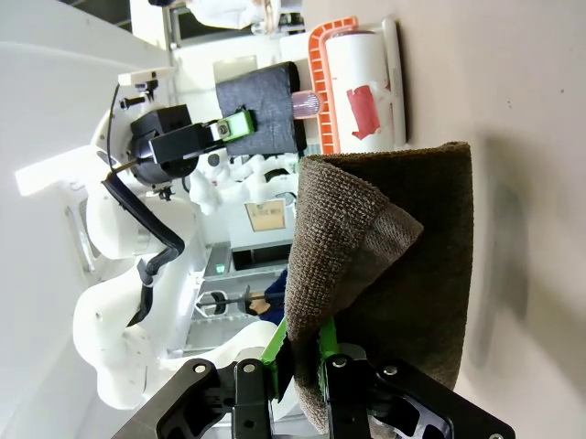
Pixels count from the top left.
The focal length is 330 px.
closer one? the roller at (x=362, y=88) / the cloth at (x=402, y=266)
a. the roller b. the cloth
b
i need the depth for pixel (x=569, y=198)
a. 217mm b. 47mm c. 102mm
c
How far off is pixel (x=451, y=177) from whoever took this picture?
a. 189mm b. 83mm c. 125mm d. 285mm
c
